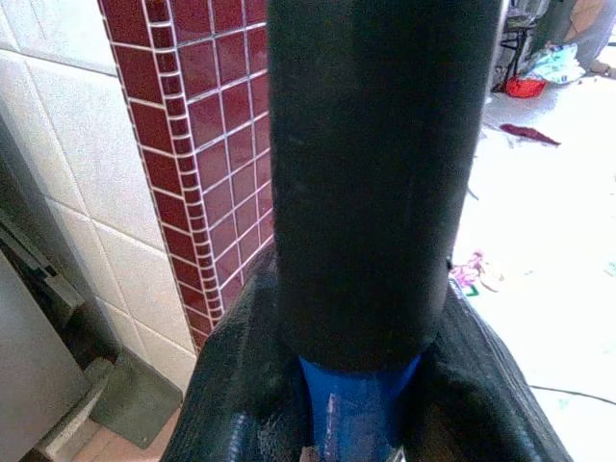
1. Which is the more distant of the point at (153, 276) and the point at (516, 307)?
The point at (516, 307) is farther.
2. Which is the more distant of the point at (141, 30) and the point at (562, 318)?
The point at (562, 318) is farther.
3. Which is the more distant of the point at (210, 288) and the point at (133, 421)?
The point at (133, 421) is farther.
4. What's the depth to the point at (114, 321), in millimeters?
The point at (114, 321) sits about 838 mm away.
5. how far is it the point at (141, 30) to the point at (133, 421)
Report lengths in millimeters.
Just about 818 mm.
